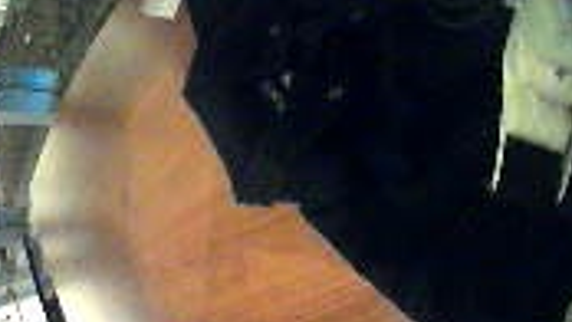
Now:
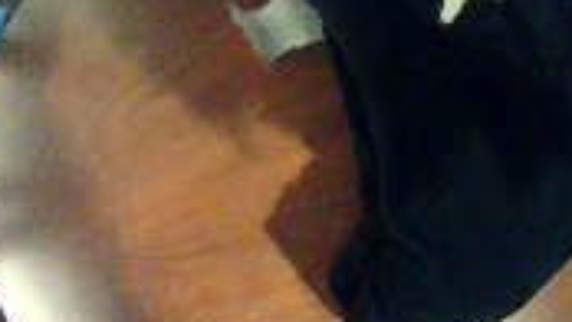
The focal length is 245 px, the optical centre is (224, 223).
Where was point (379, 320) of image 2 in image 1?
moved
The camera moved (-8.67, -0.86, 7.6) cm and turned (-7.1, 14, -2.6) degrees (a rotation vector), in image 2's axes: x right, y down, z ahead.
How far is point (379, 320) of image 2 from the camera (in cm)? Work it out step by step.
In image 1: it moved, so can't triangulate
Depth by eye ~ 7.7 cm
